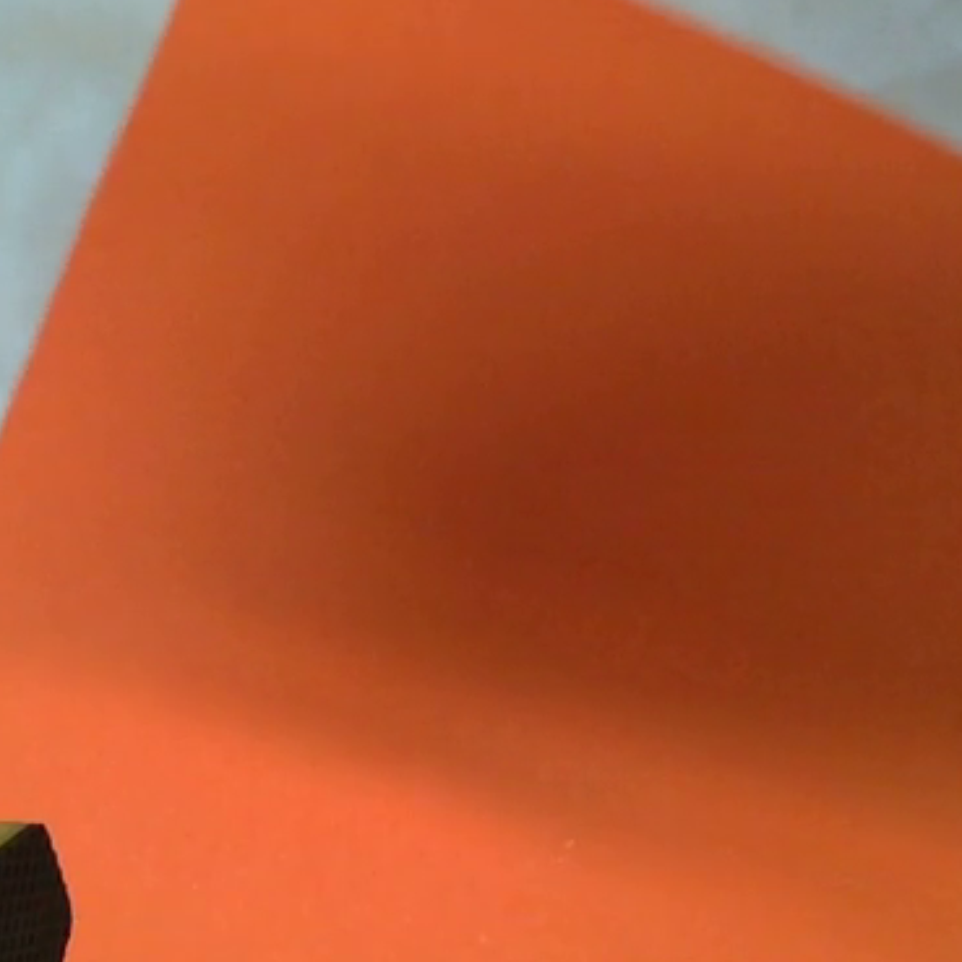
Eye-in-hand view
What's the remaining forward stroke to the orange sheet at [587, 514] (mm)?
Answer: 52
